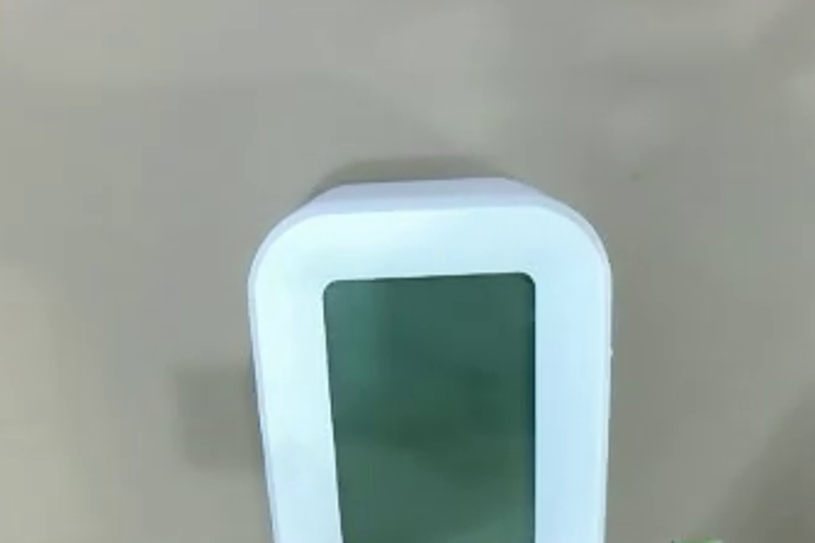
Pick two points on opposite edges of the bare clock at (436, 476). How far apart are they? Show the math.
Real size ≈ 6.9 cm
Edge pixels: (266, 476), (604, 476)
Apparent size = 604 - 266 = 338 px
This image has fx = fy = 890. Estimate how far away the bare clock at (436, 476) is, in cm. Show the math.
Depth = focal length × real size / apparent size = 890 × 6.9 / 338 = 18.2 cm
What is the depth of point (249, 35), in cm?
19.8
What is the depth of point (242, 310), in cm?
21.7
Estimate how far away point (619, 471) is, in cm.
22.7
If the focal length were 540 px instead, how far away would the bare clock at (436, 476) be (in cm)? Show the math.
Depth = focal length × real size / apparent size = 540 × 6.9 / 338 = 11.0 cm
